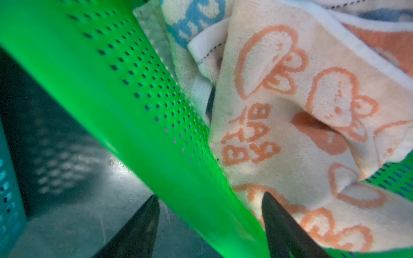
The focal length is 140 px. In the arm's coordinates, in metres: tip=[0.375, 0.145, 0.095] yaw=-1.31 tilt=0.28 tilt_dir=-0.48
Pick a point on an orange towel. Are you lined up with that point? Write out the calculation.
Orange towel: pixel (290, 107)
Going straight down, the gripper lands at: (192, 147)
Offset right in the picture ≈ 0.073 m
Offset up in the picture ≈ 0.053 m
Picture right, in the arm's axes = (cos(yaw), sin(yaw)) = (cos(-1.31), sin(-1.31)) = (0.258, -0.966)
Picture up, in the arm's axes = (-sin(yaw), cos(yaw)) = (0.966, 0.258)
Move = offset right * picture right + offset up * picture up = 0.073 * (0.258, -0.966) + 0.053 * (0.966, 0.258) = (0.070, -0.057) m
Goal = tip + move = (0.375, 0.145) + (0.070, -0.057) = (0.445, 0.088) m
Length of the move = sqrt(0.070^2 + (-0.057)^2) = 0.090 m
Lined up (within 0.02 m)? 0.090 >= 0.02, so no
